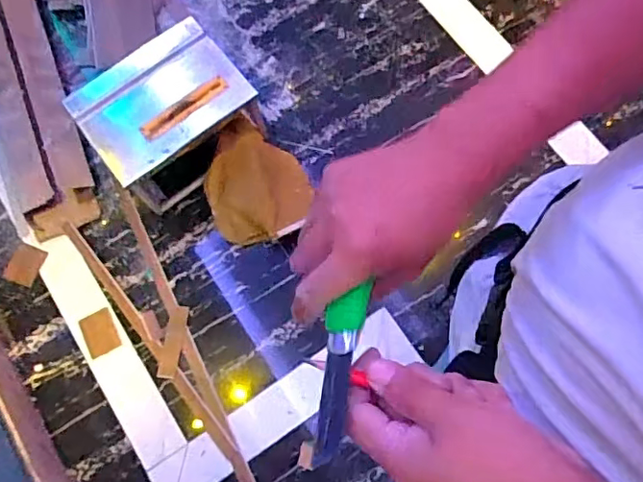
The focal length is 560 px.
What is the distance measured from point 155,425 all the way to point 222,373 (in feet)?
0.638

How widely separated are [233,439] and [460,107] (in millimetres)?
1155

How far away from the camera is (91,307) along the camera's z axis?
1395mm

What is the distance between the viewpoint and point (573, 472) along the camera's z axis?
0.275m

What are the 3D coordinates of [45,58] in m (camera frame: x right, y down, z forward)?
(-0.756, -0.502, 1.533)

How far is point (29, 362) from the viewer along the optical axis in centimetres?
133.8

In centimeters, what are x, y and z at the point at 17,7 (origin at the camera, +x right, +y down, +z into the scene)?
(-89.5, -69.0, 164.9)

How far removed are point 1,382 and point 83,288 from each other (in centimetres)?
27.5

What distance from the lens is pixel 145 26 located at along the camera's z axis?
5.214 feet

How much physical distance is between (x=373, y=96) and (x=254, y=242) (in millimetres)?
526

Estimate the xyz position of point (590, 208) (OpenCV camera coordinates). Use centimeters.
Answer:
(17.3, -2.1, 35.6)

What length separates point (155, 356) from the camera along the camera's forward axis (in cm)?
136.7

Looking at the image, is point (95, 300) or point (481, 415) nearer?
point (481, 415)

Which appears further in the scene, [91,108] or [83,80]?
[83,80]

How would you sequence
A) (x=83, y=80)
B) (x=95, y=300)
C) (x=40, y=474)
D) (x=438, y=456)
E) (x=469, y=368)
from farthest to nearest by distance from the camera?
(x=83, y=80)
(x=95, y=300)
(x=40, y=474)
(x=469, y=368)
(x=438, y=456)

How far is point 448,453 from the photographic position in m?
0.286

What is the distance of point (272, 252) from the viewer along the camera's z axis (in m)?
1.434

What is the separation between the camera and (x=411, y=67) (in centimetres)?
155.2

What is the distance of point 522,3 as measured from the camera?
1.571 metres

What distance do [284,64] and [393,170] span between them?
1310 mm

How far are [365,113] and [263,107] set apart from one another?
0.924 ft

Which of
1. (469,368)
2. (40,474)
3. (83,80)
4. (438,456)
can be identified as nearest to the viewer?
(438,456)

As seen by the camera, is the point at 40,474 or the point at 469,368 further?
the point at 40,474
